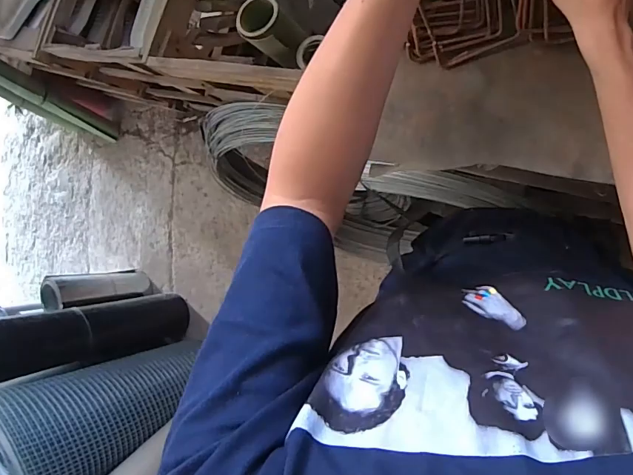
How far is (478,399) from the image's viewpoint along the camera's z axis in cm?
22.1

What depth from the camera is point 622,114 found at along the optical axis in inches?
10.68

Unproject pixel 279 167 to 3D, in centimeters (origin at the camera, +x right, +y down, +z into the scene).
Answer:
(-2.6, -4.7, 31.7)

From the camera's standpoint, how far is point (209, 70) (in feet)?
2.70

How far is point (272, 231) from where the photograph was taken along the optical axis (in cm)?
29.4

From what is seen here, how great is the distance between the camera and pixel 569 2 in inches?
10.39

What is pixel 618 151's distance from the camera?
0.29 meters

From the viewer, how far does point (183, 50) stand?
0.96 metres

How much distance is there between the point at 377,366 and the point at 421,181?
59.6 cm

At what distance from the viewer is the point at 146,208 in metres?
1.93

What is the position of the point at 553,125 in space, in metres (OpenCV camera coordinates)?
(0.235, -0.111, 0.401)

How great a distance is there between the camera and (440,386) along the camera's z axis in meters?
0.23

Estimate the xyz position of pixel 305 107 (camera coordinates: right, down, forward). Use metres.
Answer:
(-0.010, -0.085, 0.297)
